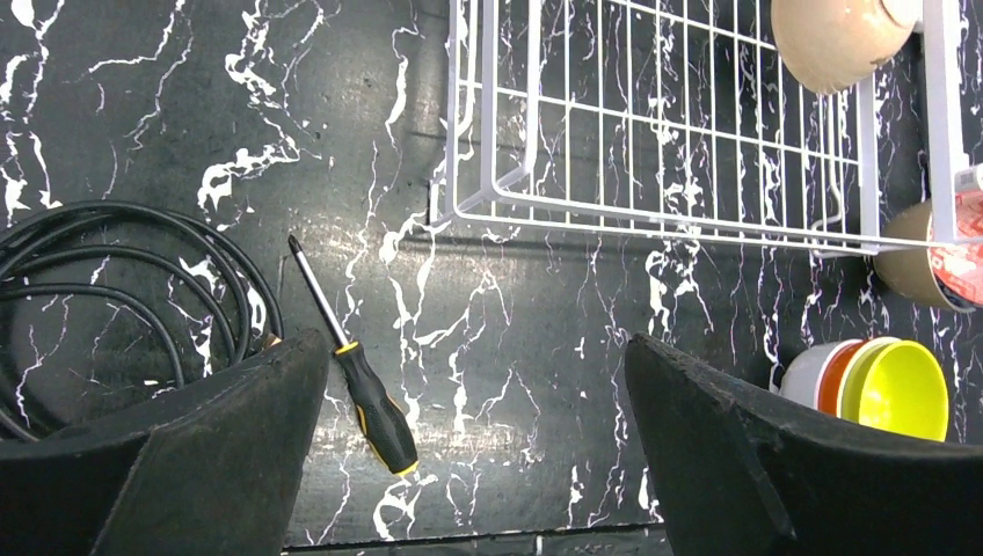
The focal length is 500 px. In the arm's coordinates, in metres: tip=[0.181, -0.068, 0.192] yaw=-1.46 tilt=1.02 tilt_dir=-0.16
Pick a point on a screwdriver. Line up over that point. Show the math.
Screwdriver: pixel (384, 425)
Spot straight below the gripper: (364, 332)
Gap right in the image ~ 0.009 m
Gap up in the image ~ -0.054 m
Image right, in the arm's axes = (cos(yaw), sin(yaw)) = (cos(-1.46), sin(-1.46)) = (0.111, -0.994)
Image up, in the arm's axes = (-sin(yaw), cos(yaw)) = (0.994, 0.111)
Move = gap right * image right + gap up * image up = 0.009 * (0.111, -0.994) + (-0.054) * (0.994, 0.111) = (-0.053, -0.015) m
New position = tip + move = (0.181, -0.068) + (-0.053, -0.015) = (0.128, -0.083) m
Length of the move = sqrt((-0.053)**2 + (-0.015)**2) = 0.055 m
Already lined up (within 0.02 m)? 0.055 >= 0.02, so no
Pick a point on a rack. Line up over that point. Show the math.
Rack: pixel (656, 136)
Spot straight below the gripper: (364, 332)
Gap right in the image ~ 0.236 m
Gap up in the image ~ 0.163 m
Image right, in the arm's axes = (cos(yaw), sin(yaw)) = (cos(-1.46), sin(-1.46)) = (0.111, -0.994)
Image up, in the arm's axes = (-sin(yaw), cos(yaw)) = (0.994, 0.111)
Move = gap right * image right + gap up * image up = 0.236 * (0.111, -0.994) + 0.163 * (0.994, 0.111) = (0.188, -0.216) m
New position = tip + move = (0.181, -0.068) + (0.188, -0.216) = (0.369, -0.284) m
Length of the move = sqrt(0.188**2 + (-0.216)**2) = 0.286 m
Already lined up (within 0.02 m)? 0.286 >= 0.02, so no
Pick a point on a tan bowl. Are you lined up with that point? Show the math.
Tan bowl: pixel (837, 35)
Spot straight below the gripper: (364, 332)
Gap right in the image ~ 0.339 m
Gap up in the image ~ 0.230 m
Image right, in the arm's axes = (cos(yaw), sin(yaw)) = (cos(-1.46), sin(-1.46)) = (0.111, -0.994)
Image up, in the arm's axes = (-sin(yaw), cos(yaw)) = (0.994, 0.111)
Move = gap right * image right + gap up * image up = 0.339 * (0.111, -0.994) + 0.230 * (0.994, 0.111) = (0.266, -0.311) m
New position = tip + move = (0.181, -0.068) + (0.266, -0.311) = (0.447, -0.379) m
Length of the move = sqrt(0.266**2 + (-0.311)**2) = 0.409 m
Lined up (within 0.02 m)? 0.409 >= 0.02, so no
